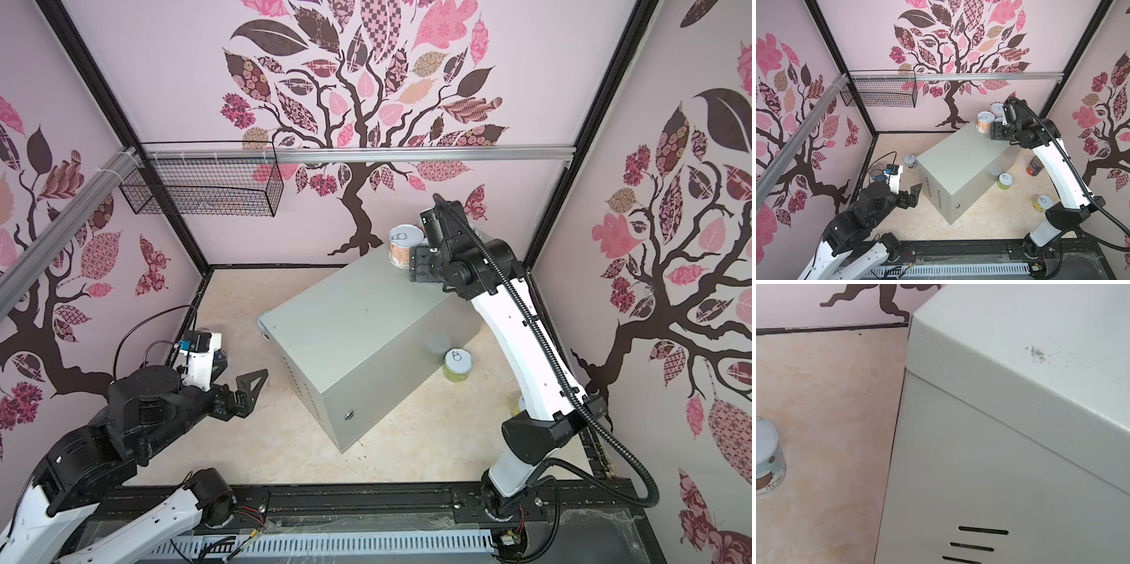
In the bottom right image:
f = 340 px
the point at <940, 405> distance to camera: 5.1 inches
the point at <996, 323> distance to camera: 4.7 inches
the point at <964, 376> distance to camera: 4.6 inches
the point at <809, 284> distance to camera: 25.0 inches
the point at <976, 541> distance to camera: 6.8 inches
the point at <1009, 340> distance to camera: 4.6 inches
